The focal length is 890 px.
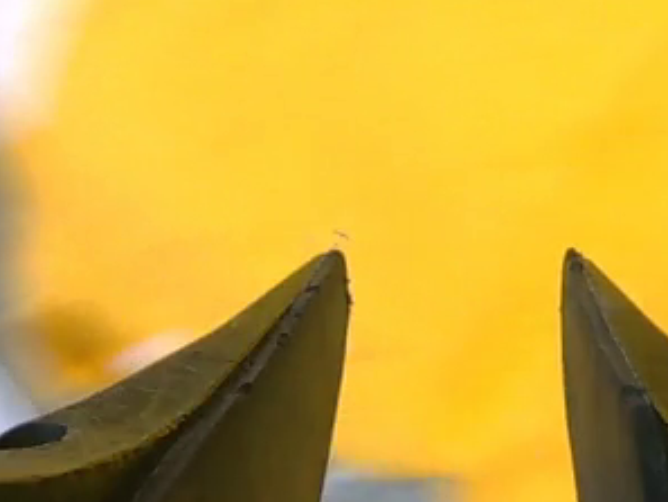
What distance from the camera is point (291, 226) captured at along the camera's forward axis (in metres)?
0.317

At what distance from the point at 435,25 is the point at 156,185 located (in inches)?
6.82

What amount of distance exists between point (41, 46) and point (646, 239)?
12.31 inches

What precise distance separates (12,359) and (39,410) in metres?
0.030

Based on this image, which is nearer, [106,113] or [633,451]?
[633,451]

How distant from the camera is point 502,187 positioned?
0.836 feet

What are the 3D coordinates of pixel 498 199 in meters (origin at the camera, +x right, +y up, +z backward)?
(0.048, 0.015, -0.256)

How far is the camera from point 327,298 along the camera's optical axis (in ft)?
0.447

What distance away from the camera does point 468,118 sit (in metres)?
0.257

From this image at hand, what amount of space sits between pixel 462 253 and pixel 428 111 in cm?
4.4

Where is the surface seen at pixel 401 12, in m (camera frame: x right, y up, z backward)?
(0.021, 0.073, -0.267)

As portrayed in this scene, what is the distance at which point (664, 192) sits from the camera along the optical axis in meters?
0.228

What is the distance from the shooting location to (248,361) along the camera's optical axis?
0.330 ft

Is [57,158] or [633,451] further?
[57,158]

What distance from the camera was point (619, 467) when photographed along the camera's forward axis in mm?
85

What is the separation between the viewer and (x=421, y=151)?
269 mm

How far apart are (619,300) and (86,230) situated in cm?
35.0

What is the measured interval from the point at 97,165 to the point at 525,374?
9.39 inches

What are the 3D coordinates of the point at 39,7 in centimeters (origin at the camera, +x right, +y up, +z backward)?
(-13.6, 11.4, -43.1)

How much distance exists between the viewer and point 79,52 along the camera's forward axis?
418 millimetres
